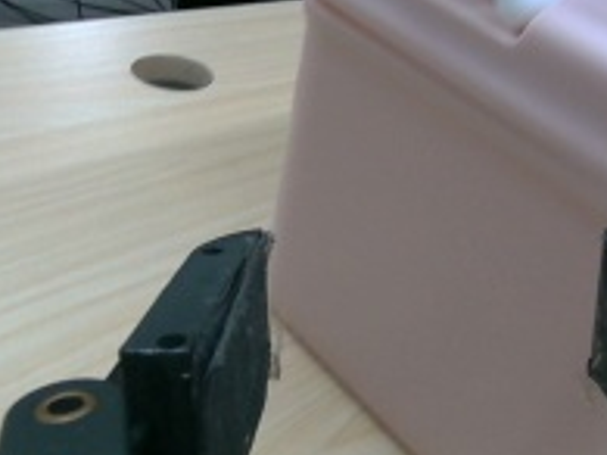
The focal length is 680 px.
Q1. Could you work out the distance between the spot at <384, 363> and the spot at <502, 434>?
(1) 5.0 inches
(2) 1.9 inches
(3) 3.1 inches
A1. 2

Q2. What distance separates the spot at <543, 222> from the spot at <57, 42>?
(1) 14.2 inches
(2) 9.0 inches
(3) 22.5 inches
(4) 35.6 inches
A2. 1

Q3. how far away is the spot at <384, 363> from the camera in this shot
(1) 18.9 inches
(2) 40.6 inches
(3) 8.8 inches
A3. 3

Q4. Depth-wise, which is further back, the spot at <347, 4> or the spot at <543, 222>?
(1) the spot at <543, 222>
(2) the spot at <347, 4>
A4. 2

